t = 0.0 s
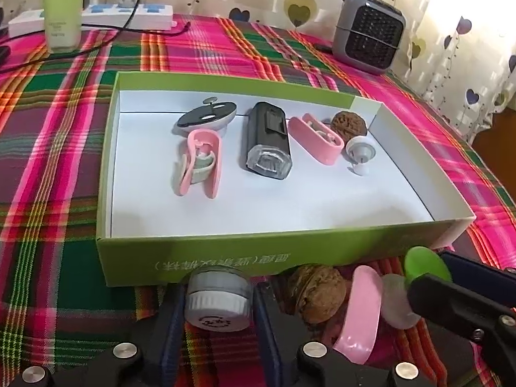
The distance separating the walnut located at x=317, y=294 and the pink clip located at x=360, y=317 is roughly 0.9 inches.
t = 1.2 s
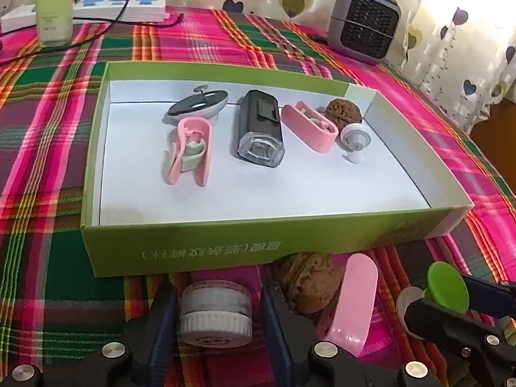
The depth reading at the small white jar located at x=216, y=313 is 3.9 inches.
